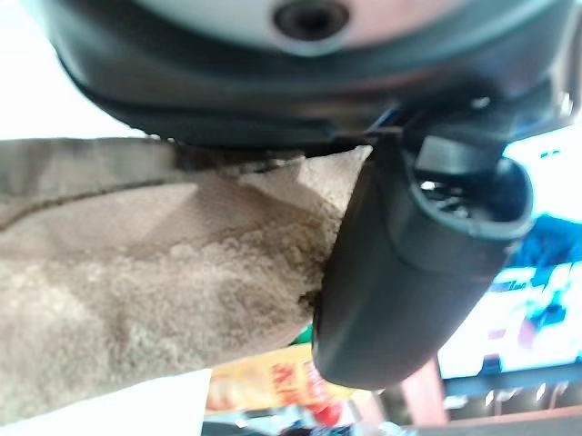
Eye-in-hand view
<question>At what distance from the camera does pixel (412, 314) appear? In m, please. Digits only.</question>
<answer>0.062</answer>
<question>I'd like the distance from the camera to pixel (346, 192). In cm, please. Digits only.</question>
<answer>7.8</answer>
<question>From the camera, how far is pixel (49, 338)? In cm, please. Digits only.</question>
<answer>8.3</answer>
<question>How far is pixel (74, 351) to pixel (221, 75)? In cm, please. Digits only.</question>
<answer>9.4</answer>
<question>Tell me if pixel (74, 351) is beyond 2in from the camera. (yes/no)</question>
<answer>Yes</answer>
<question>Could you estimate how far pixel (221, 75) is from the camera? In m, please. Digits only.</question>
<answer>0.046</answer>
